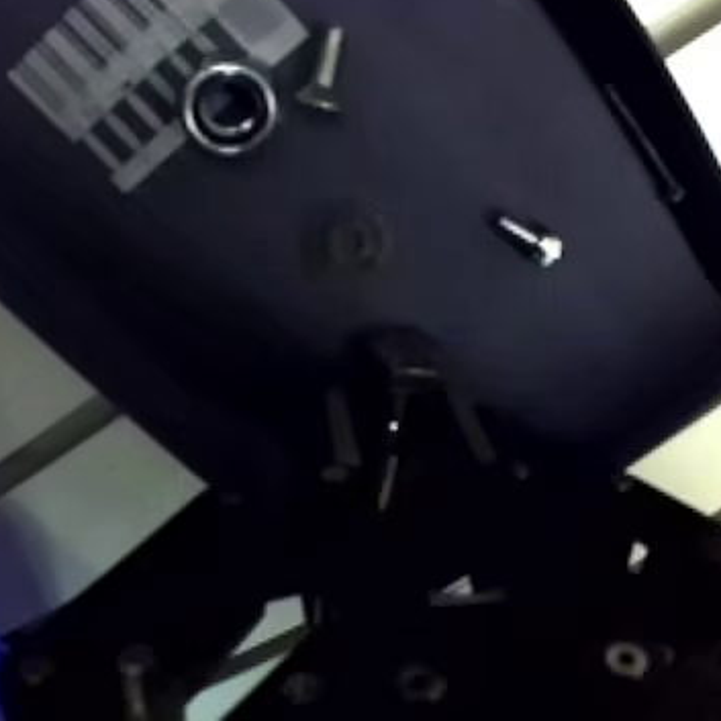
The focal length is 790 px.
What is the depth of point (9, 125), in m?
0.15
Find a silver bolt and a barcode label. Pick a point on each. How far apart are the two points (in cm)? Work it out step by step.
Silver bolt: pixel (530, 237), depth: about 16.1 cm
Barcode label: pixel (105, 72), depth: about 14.8 cm
Offset in the image plane: about 9.4 cm
Depth offset = 16.1 - 14.8 = 1.3 cm
Total distance = sqrt(offset in the image plane^2 + depth offset^2) = sqrt(9.4^2 + 1.3^2) = 9.5 cm
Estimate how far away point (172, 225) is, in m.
0.16
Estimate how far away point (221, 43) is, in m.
0.15
